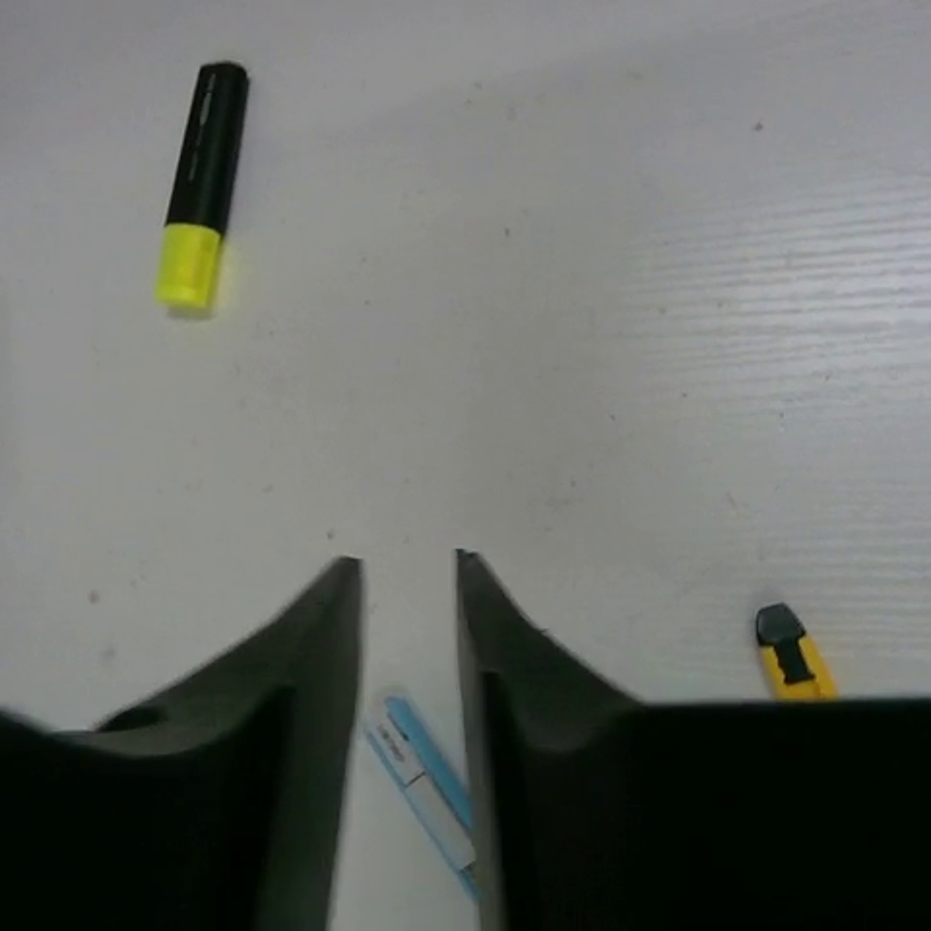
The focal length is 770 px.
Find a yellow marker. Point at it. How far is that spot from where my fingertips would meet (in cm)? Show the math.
Where the fingertips would meet: at (409, 570), depth ≈ 14.9 cm
Yellow marker: at (796, 670), depth ≈ 21.8 cm
Ahead = object depth - fingertip depth = 21.8 - 14.9 = 6.9 cm
Right of the fingertips ≈ 10.8 cm
Down from the fingertips ≈ 3.8 cm
Straight-line distance = sqrt(ahead^2 + right^2 + down^2) = sqrt(6.9^2 + 10.8^2 + 3.8^2) = 13.4 cm
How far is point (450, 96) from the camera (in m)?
0.28
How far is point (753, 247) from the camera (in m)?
0.24
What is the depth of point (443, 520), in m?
0.28
